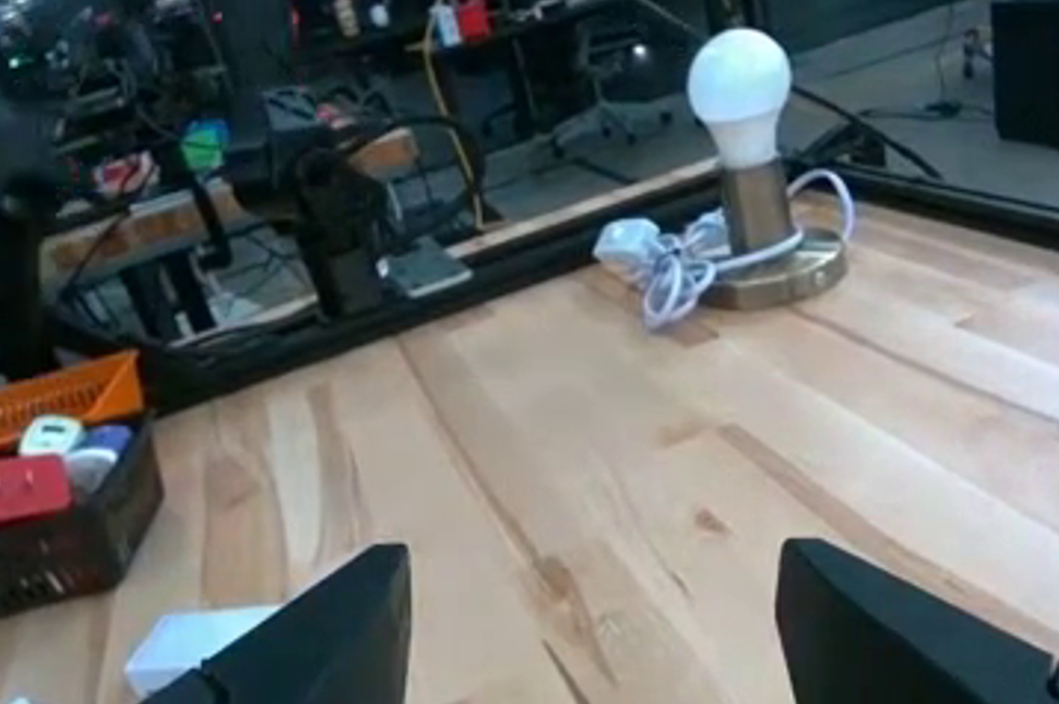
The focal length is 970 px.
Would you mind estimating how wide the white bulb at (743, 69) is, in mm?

58 mm

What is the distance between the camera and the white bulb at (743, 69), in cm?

57.2 cm

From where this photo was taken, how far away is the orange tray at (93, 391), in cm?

62.3 cm

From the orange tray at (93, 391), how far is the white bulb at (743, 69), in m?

0.453 m

